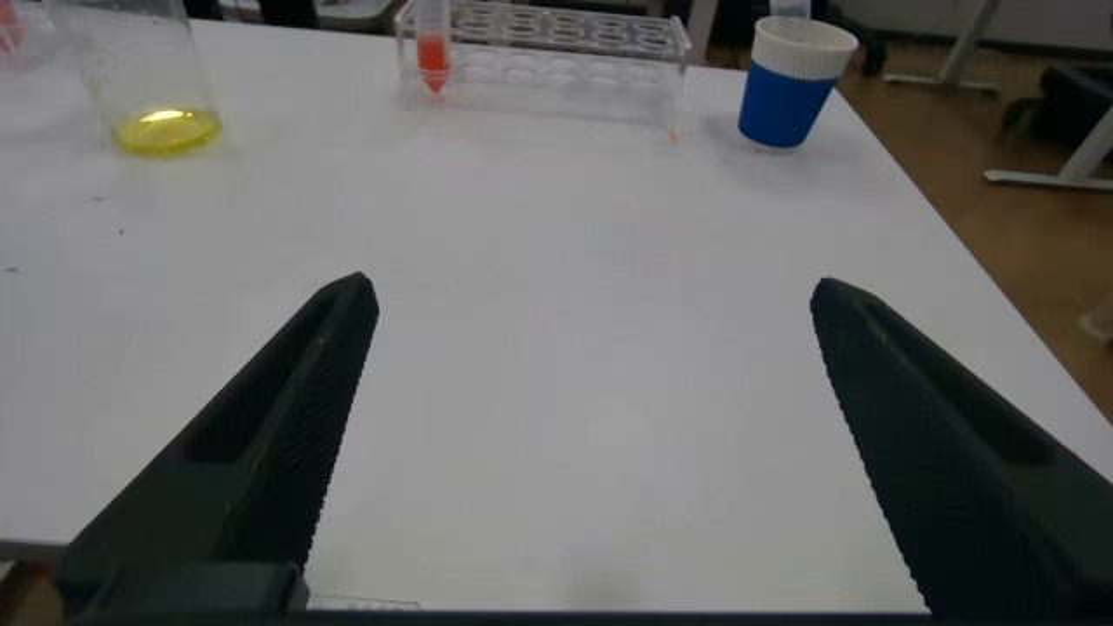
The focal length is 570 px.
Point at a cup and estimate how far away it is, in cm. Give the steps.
Location: (806, 49)
Edge pixels: (749, 75), (831, 91)
Span in the image = sqrt((831 - 749)^2 + (91 - 75)^2) = 84 px
True span ≈ 6.5 cm
Distance from the camera = focal length * true span / span in the image = 570 * 6.5 / 84 = 44.1 cm
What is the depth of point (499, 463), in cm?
25.1
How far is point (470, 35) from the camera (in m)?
0.472
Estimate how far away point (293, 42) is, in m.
0.585
